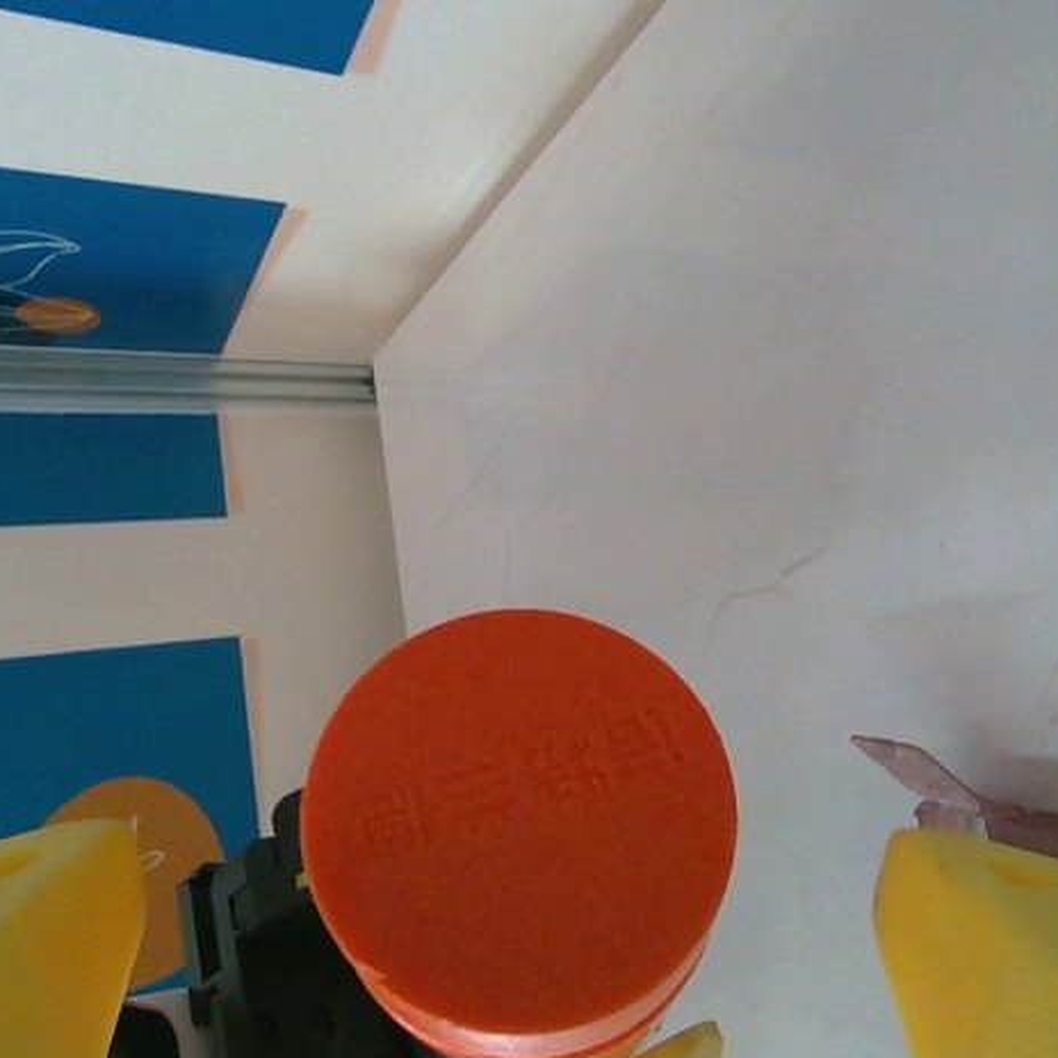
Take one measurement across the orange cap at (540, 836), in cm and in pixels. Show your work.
Physical size ~ 4.5 cm
Edges: (302, 836), (735, 836)
Apparent size = 735 - 302 = 433 px
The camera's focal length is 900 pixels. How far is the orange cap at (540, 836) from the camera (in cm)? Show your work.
Distance from the camera = focal length * physical size / apparent size = 900 * 4.5 / 433 = 9.4 cm
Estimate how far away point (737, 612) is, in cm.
41.3
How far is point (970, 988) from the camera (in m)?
0.077
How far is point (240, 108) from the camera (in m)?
0.492
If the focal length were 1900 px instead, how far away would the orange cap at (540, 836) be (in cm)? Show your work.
Distance from the camera = focal length * physical size / apparent size = 1900 * 4.5 / 433 = 19.7 cm
